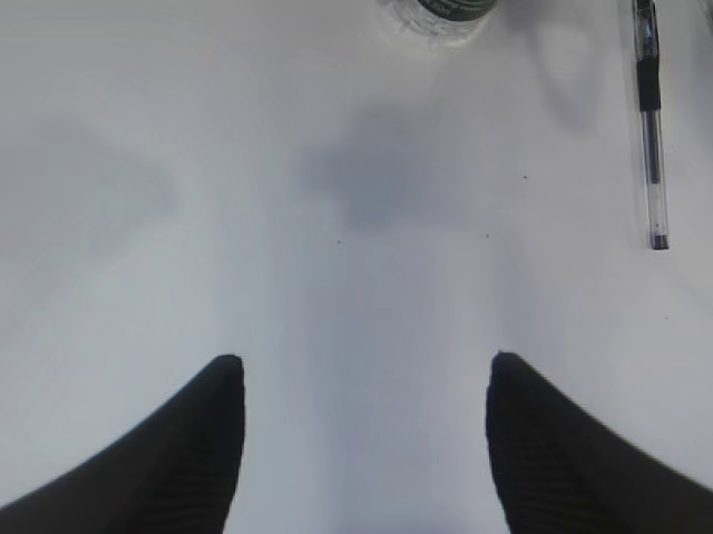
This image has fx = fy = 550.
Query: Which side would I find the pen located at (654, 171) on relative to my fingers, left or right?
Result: Right, no doubt.
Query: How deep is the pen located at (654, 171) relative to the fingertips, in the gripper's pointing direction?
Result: I'd say 8.9in.
